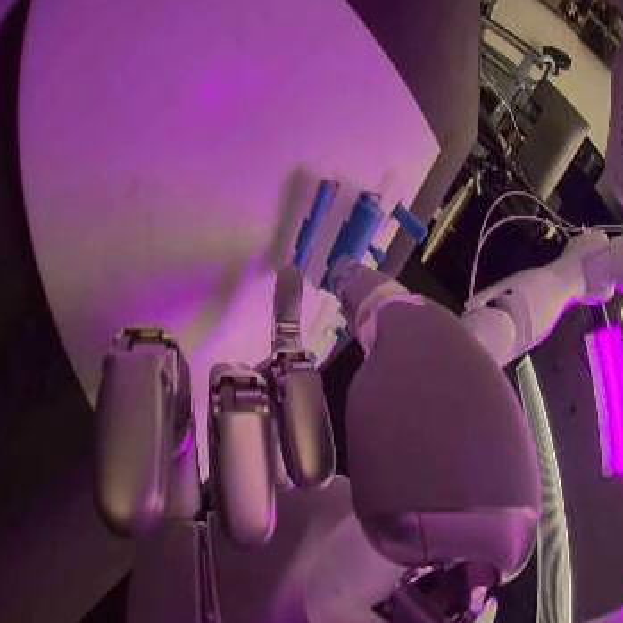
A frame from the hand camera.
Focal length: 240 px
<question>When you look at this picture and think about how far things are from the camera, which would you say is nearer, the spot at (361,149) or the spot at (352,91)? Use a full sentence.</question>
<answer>Of the spot at (352,91) and the spot at (361,149), the one nearer the lens is the spot at (352,91).</answer>
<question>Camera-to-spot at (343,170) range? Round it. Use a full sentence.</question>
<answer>From the viewpoint of this photo, the spot at (343,170) is 14 cm away.</answer>
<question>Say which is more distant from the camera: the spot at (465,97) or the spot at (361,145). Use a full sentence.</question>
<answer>Of the two, the spot at (465,97) and the spot at (361,145), the farther is the spot at (465,97).</answer>
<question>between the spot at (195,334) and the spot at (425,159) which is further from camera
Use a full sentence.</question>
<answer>From the camera's viewpoint, the farther of the spot at (195,334) and the spot at (425,159) is the spot at (425,159).</answer>
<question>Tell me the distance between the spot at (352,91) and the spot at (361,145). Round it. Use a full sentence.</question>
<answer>The spot at (352,91) and the spot at (361,145) are 4 cm apart.</answer>
